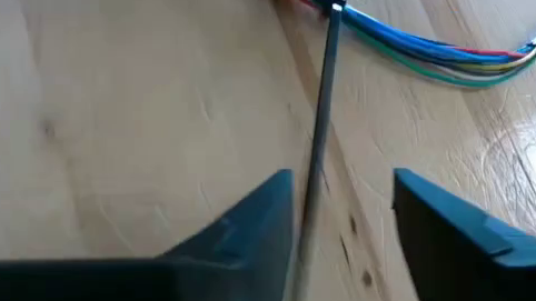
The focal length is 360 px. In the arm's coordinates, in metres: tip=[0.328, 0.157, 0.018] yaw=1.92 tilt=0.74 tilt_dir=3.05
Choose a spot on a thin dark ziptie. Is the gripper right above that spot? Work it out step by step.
Thin dark ziptie: at (323, 102)
Where the gripper would land: (309, 197)
Error right in the image ≈ 0.005 m
Error up in the image ≈ 0.041 m
Image right, in the arm's axes = (cos(yaw), sin(yaw)) = (cos(1.92), sin(1.92)) = (-0.342, 0.940)
Image up, in the arm's axes = (-sin(yaw), cos(yaw)) = (-0.940, -0.342)
Move = error right × image right + error up × image up = 0.005 × (-0.342, 0.940) + 0.041 × (-0.940, -0.342) = (-0.040, -0.009) m
New position = tip + move = (0.328, 0.157) + (-0.040, -0.009) = (0.288, 0.148) m
Distance to move = √((-0.040)² + (-0.009)²) = 0.041 m
Lined up (within 0.02 m)? 0.041 ≥ 0.02, so no
